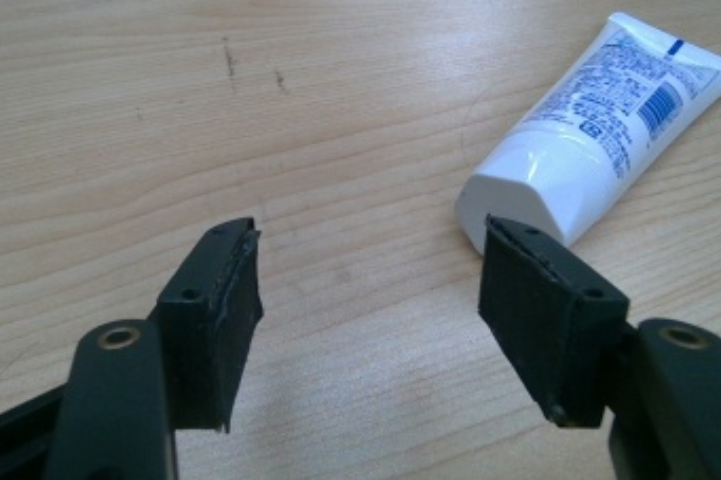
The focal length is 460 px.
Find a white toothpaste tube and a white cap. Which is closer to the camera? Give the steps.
White toothpaste tube: pixel (645, 81), depth ≈ 16.3 cm
White cap: pixel (542, 182), depth ≈ 12.9 cm
Comparison: 12.9 < 16.3
Closer: white cap
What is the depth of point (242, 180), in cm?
18.0
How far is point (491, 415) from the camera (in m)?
0.132
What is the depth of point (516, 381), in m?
0.137
